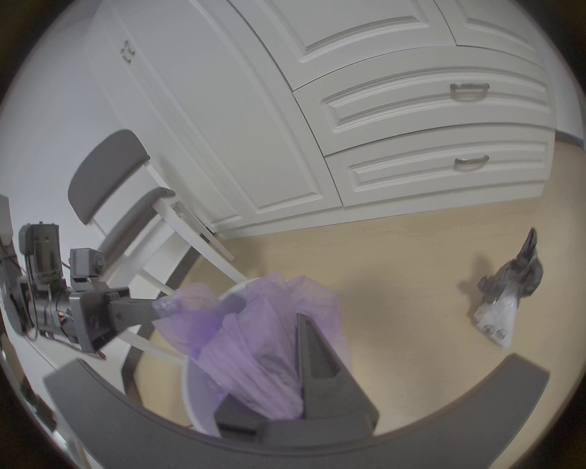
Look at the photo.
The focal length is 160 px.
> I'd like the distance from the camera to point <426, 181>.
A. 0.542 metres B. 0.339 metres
B
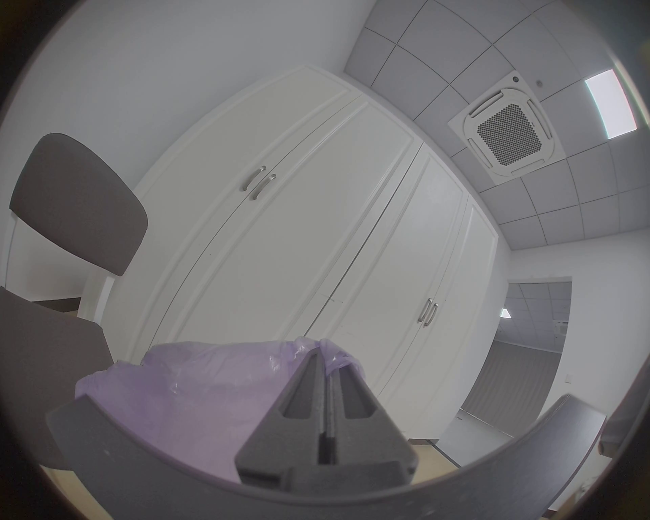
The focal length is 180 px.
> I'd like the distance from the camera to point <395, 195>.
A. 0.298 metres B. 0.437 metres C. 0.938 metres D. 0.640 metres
D
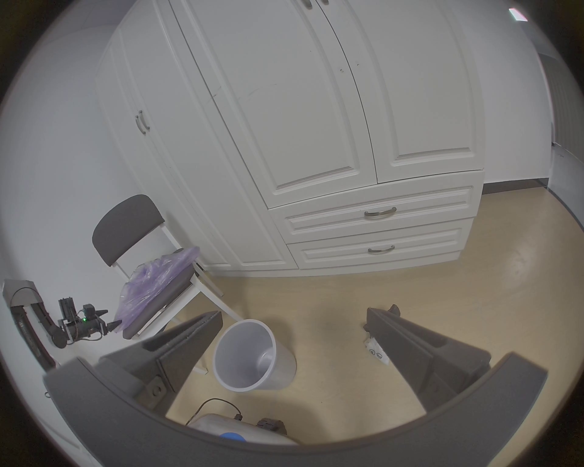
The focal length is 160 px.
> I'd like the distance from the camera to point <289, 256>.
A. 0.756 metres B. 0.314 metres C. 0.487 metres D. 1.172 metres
A
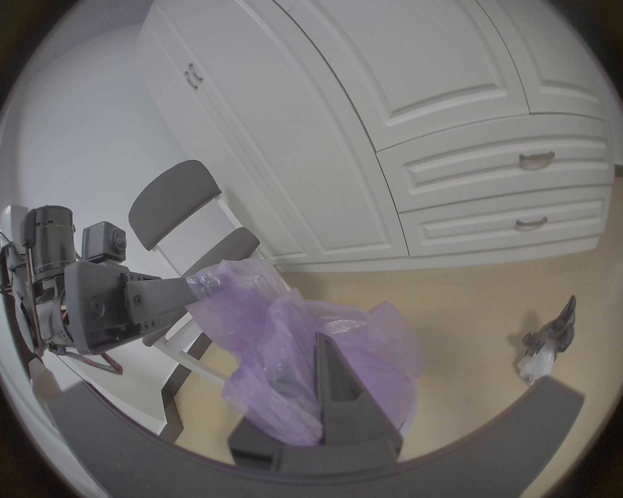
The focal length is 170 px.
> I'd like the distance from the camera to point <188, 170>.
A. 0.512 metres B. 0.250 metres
A
